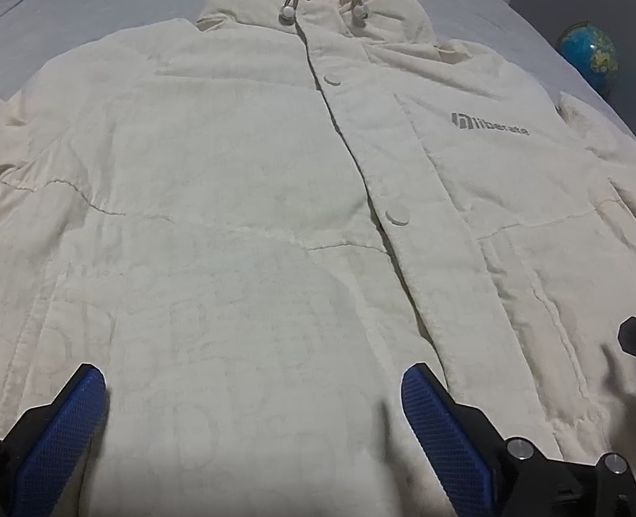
[request] For this image, determine the depth of point 369,334. A rough figure will do.
[reply] The depth is 172 mm.
[request] Which one is more distant from the lens: the large white hooded jacket seen at 229,180 or point 298,22?
[reply] Point 298,22, I'd say.
[request] Distance from camera to point 390,64: does it exceed 800 mm? (yes/no)
[reply] No.
